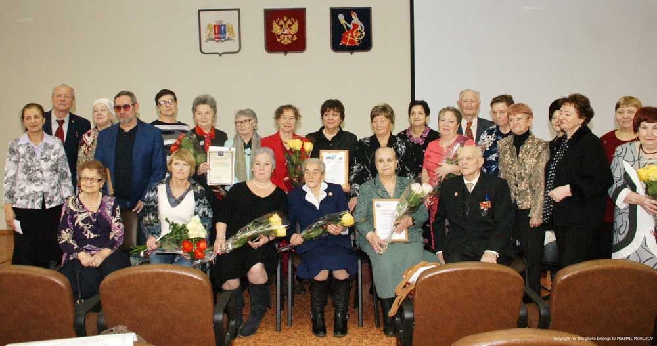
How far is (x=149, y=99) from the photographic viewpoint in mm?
7156

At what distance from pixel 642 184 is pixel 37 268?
378cm

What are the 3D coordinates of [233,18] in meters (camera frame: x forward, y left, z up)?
(6.86, 1.38, 2.25)

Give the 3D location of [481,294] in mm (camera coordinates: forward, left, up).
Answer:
(2293, -739, -588)

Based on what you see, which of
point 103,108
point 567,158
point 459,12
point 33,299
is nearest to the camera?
point 33,299

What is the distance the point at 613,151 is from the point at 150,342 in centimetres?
388

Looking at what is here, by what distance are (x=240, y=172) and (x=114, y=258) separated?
1292 millimetres

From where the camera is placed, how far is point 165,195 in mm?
3855

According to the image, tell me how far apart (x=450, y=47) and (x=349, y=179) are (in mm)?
3209

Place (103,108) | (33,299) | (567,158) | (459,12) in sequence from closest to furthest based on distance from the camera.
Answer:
(33,299) → (567,158) → (103,108) → (459,12)

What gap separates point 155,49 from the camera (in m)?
7.02

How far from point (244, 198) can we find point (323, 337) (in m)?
1.27

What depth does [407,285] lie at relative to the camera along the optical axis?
315 centimetres

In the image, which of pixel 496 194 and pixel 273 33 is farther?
pixel 273 33

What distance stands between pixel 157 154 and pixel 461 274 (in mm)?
3035

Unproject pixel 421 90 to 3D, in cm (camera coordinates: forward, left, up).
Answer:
(679, -133, 118)

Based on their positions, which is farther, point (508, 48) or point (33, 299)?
point (508, 48)

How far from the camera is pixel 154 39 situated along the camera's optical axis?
699 centimetres

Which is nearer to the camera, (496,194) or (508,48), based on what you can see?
(496,194)

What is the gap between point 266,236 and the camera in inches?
146

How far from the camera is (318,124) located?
7.14 meters

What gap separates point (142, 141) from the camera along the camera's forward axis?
423 centimetres

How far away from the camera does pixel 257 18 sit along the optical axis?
22.6ft
